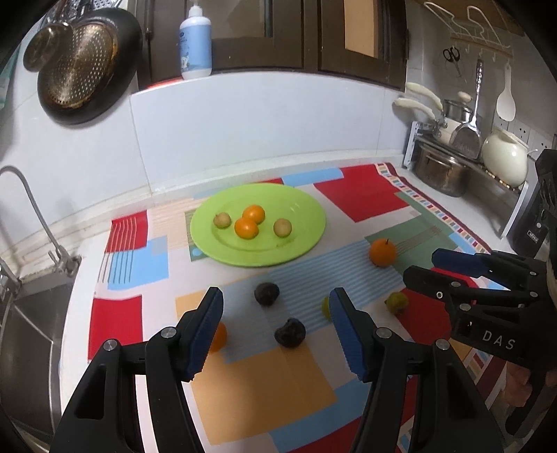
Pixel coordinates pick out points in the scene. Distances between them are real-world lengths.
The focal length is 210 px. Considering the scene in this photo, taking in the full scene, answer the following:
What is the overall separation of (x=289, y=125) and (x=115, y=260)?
42.0 centimetres

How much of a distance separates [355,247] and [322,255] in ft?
0.192

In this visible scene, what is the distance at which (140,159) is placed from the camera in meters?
0.326

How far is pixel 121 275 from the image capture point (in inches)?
10.35

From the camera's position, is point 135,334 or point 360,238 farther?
point 360,238

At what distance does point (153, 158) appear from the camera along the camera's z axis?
0.336 metres

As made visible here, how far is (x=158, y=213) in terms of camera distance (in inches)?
14.49

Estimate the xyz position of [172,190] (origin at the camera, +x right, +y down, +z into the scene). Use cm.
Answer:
(-20.3, -9.1, 38.0)

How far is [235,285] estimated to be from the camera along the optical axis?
0.859 ft

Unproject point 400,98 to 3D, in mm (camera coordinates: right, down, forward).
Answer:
(335, -371, 416)

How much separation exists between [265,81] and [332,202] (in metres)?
0.273

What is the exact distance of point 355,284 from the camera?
25.9cm

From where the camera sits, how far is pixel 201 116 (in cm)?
32.9

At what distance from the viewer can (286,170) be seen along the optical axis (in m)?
0.454

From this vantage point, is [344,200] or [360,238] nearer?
[360,238]

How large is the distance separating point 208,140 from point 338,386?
16.83 inches

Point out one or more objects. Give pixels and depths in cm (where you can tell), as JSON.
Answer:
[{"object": "sink", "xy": [31, 314]}, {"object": "green plate", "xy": [299, 240], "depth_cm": 30.7}, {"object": "white teapot", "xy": [505, 157]}, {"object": "patterned mat", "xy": [265, 394], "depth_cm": 16.1}, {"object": "pan", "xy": [87, 70]}]

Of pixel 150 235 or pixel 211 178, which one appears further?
pixel 211 178
